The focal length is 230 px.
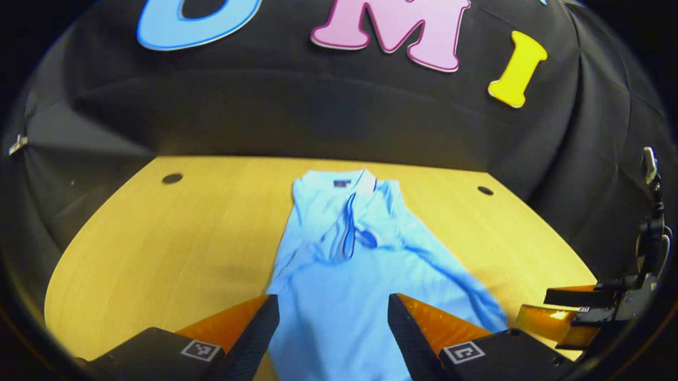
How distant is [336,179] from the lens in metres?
0.49

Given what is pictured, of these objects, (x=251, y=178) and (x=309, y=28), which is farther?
(x=251, y=178)

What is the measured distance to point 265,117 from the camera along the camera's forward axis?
47.6cm

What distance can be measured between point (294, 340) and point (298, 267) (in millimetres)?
106

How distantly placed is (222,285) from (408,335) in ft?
0.76

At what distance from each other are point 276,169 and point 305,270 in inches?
12.52

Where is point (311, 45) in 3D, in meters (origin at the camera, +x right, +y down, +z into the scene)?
(-0.052, -0.320, 0.355)

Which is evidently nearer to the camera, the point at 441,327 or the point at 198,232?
the point at 441,327

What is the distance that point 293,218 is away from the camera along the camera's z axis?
35.5cm

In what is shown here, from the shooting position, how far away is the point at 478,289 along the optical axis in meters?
0.24

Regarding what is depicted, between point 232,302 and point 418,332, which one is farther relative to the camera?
point 232,302

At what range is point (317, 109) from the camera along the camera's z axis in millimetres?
476

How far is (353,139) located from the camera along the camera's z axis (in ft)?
1.81

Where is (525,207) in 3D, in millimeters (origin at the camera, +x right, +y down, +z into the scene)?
(545, 51, 499)

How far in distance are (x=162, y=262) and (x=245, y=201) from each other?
196 mm

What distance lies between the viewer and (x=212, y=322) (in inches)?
3.45

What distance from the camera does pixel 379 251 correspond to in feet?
1.02

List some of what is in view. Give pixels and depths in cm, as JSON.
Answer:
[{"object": "light blue cotton polo shirt", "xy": [345, 291], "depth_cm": 24.7}]
